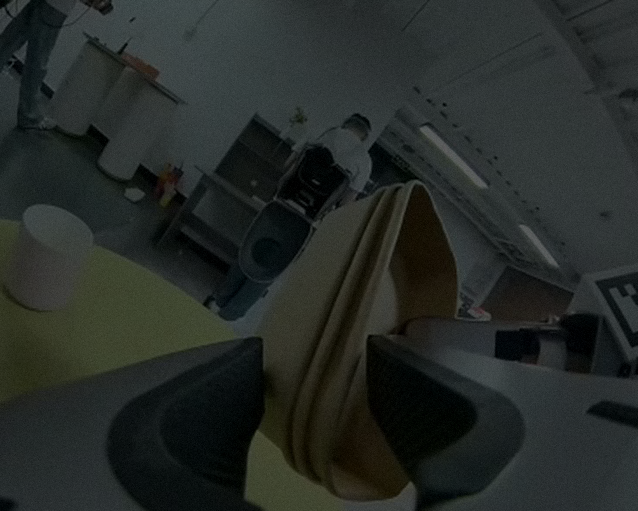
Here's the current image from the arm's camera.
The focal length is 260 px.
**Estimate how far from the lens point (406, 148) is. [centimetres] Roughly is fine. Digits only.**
218

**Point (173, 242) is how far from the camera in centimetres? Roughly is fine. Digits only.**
114

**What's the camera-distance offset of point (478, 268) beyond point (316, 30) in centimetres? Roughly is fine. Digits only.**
168

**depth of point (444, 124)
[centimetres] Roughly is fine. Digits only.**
166

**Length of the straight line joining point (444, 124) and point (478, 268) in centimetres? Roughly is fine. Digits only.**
173

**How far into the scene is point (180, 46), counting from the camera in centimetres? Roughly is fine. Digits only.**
93

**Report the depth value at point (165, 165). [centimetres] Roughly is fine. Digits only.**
108

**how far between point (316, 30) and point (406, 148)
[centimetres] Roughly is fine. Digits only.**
142

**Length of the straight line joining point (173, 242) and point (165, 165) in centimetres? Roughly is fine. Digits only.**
38

